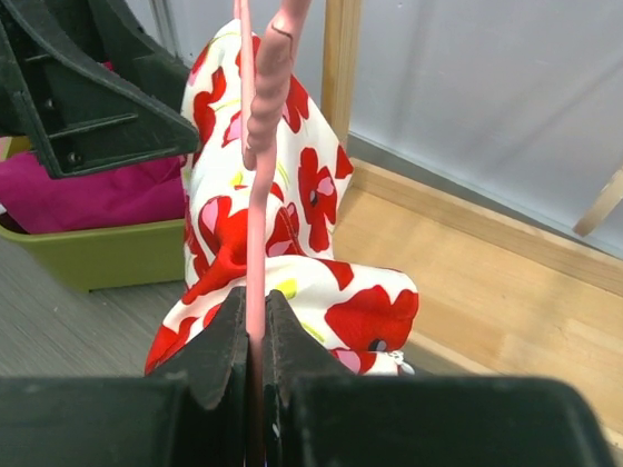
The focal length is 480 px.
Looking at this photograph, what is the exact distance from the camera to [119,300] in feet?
2.13

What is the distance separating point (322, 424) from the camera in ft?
0.11

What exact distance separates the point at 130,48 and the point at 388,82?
54.0 centimetres

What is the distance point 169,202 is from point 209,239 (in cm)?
31.7

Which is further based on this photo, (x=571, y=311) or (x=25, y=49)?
(x=571, y=311)

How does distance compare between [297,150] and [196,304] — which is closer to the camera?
[196,304]

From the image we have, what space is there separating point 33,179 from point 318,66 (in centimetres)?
50.2

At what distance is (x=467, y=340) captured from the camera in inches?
24.37

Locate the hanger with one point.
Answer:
(257, 224)

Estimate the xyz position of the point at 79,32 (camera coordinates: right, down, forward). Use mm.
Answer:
(-141, -123, 280)

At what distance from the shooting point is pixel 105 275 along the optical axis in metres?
0.60

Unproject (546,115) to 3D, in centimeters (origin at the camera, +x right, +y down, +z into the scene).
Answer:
(30.4, -15.4, 65.8)

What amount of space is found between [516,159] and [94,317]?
641mm

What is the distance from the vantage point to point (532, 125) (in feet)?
2.22

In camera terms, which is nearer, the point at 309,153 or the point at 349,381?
the point at 349,381

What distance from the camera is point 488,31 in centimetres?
62.9

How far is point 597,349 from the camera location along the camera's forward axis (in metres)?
0.62

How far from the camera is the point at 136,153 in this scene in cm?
25.0
